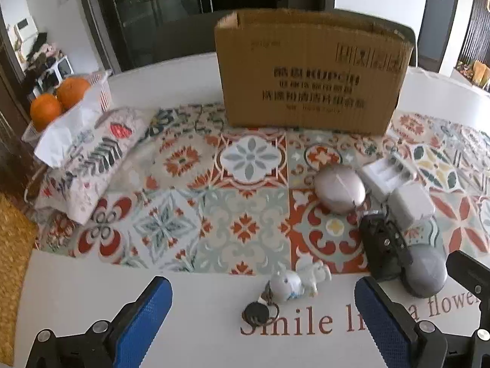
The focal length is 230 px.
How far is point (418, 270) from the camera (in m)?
0.17
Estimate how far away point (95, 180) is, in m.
0.24
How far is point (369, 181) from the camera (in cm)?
24.3
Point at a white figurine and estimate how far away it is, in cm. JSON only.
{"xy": [285, 285], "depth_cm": 17.8}
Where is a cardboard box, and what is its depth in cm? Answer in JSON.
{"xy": [292, 68], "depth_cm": 23.1}
